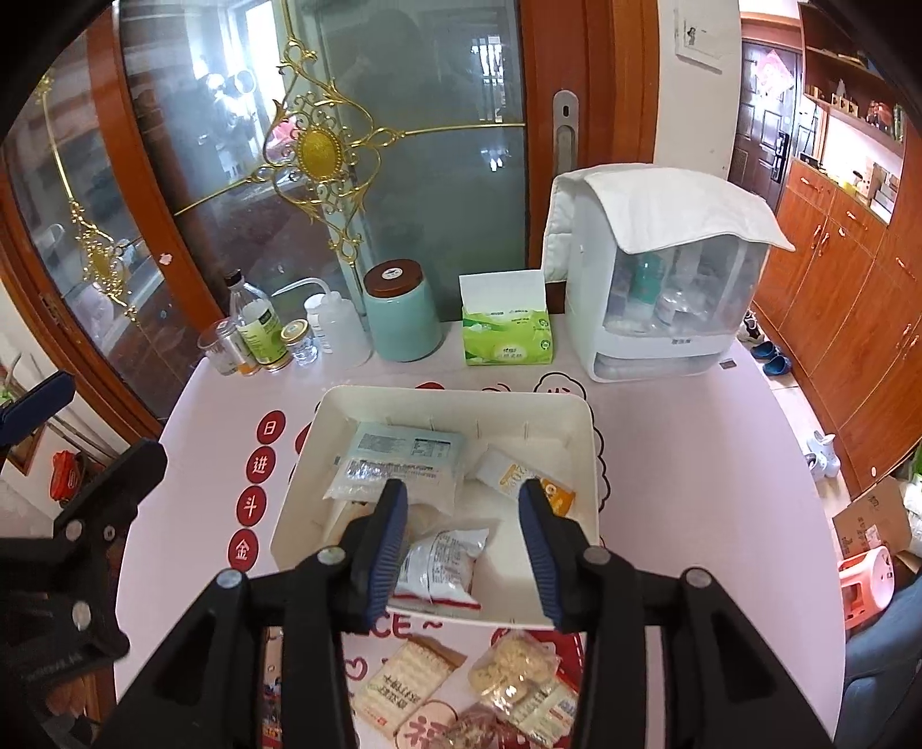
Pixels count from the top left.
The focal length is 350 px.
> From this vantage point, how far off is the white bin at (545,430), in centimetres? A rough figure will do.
The white bin at (545,430) sits about 42 centimetres away.
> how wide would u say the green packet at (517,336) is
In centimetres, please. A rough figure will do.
Close to 8 centimetres.
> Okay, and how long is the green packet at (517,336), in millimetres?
127 millimetres.
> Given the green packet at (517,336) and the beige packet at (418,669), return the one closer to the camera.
It looks like the beige packet is nearer.
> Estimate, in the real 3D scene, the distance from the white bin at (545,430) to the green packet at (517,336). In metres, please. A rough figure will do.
Around 0.14 metres, point to point.
